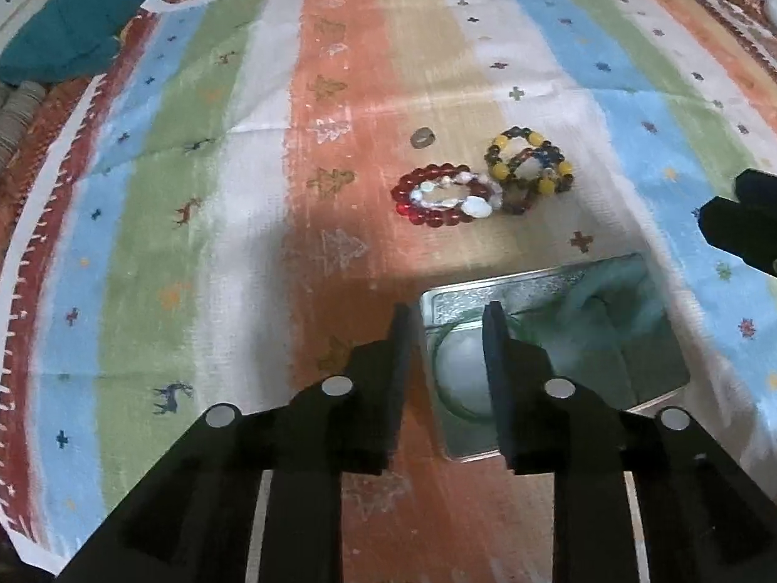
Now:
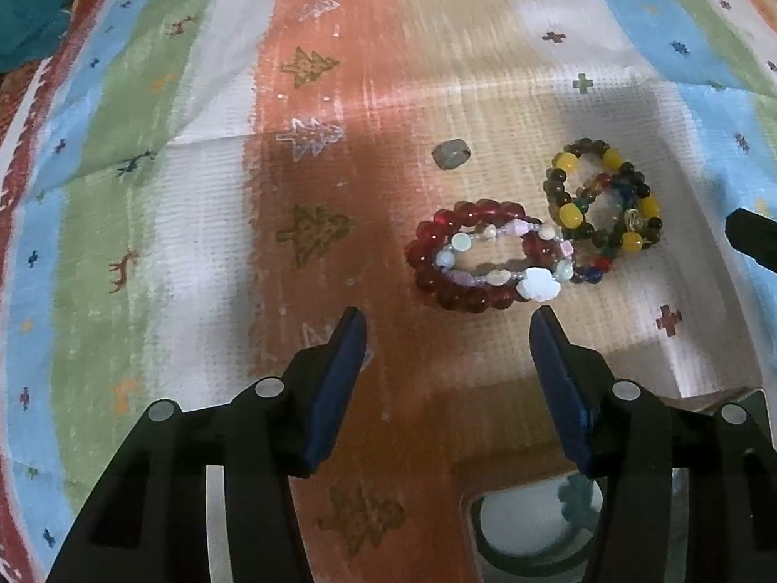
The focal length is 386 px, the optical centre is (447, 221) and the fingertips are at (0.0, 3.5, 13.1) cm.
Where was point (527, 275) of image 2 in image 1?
[469, 200]
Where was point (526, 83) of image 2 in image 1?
[475, 95]
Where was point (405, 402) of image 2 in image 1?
[386, 279]
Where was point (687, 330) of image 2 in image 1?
[598, 249]
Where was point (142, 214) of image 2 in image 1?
[206, 174]
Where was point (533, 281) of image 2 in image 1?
[473, 204]
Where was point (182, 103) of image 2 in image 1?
[234, 109]
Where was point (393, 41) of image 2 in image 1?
[384, 71]
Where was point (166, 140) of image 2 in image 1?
[225, 130]
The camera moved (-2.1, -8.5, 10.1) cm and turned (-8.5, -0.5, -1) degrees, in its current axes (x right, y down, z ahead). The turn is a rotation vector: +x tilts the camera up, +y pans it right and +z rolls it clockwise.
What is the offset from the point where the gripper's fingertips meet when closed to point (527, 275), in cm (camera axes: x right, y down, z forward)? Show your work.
Same point in image 1: (469, 200)
Lens distortion: small
With the camera's turn undone = (469, 200) rotated by (8.5, 0.5, 1) degrees = (474, 142)
Parallax in y = 142 - 275 = -133 px
Pixels from centre = 142 - 221 = -79 px
Depth = (focal length × move down - pixels from centre × move ahead) / parallax = (386 × (-8.5) - (-79) × 10.1) / (-133) = (-3281 - (-797.9)) / (-133) = -2483.1 / (-133) = 18.7 cm
Right of the camera = (x - centre x) × depth / focal length = (527 - 447) × 18.7 / 386 = 3.9 cm
Down from the camera = (y - centre y) × depth / focal length = (275 - 221) × 18.7 / 386 = 2.6 cm
From the fingertips = (right, down, depth) - fingertips = (3.9, 2.6, 18.7) - (0.0, 3.5, 13.1) = (3.9, -0.9, 5.6) cm
If I closed now, would that point be between the fingertips? no
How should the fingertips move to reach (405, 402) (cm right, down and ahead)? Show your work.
Same point in image 1: (386, 279)
Lens distortion: too large to triangulate
Depth ≈ 16.6 cm
Right of the camera ≈ -2.0 cm
Down from the camera ≈ 8.5 cm
From the fingertips = (right, down, depth) - fingertips = (-2.0, 8.5, 16.6) - (0.0, 3.5, 13.1) = (-2.0, 5.0, 3.5) cm
If I closed now, would that point be between the fingertips? no
